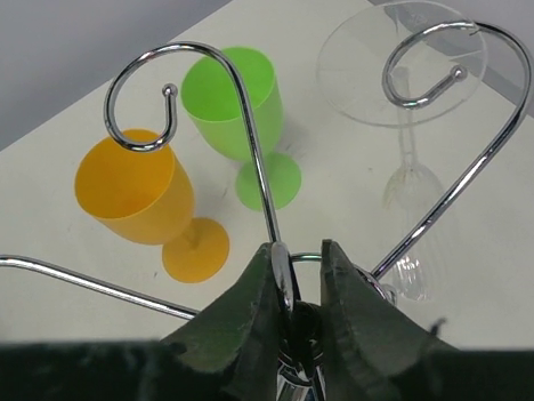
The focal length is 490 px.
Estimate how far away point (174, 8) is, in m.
0.714
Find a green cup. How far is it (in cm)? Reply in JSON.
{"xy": [210, 97], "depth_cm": 45.0}
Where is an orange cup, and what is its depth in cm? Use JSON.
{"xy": [132, 184], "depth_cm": 43.9}
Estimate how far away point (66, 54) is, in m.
0.660
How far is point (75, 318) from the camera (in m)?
0.517
